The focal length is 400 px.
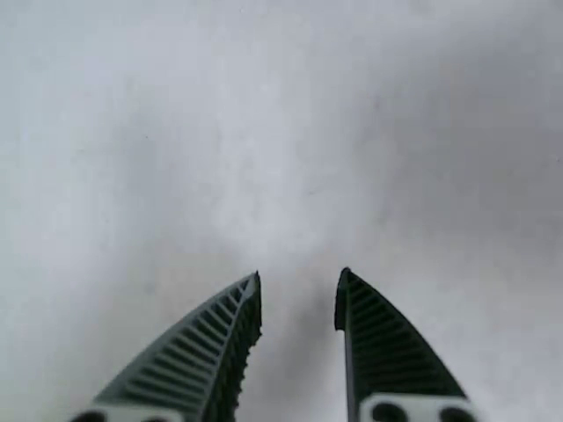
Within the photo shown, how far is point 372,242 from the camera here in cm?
14.0

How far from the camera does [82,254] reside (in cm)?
17.5

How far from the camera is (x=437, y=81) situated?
0.15 m

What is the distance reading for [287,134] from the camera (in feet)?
0.52

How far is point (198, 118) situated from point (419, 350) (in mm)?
129

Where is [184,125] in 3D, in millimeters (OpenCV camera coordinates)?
(-42, -38, 174)

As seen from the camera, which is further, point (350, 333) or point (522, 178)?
point (522, 178)

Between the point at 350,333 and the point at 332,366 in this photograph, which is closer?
the point at 350,333

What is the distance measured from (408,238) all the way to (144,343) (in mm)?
108

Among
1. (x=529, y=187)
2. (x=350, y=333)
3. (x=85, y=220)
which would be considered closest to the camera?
(x=350, y=333)

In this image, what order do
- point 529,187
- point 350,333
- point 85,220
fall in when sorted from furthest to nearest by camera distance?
1. point 85,220
2. point 529,187
3. point 350,333

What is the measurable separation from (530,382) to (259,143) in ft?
0.40

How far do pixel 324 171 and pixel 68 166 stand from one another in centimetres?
12.2

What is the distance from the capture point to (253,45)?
172 mm

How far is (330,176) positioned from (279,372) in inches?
2.88

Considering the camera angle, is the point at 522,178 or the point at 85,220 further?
the point at 85,220

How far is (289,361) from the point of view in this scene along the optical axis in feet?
0.46

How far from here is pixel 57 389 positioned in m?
0.16

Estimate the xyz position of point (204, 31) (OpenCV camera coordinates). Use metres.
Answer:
(-0.034, -0.082, 0.181)

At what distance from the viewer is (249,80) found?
6.67 inches

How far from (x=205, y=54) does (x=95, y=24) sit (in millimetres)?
68

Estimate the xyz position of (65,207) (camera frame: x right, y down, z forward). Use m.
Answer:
(-0.098, -0.002, 0.183)

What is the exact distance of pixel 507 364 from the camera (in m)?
0.12
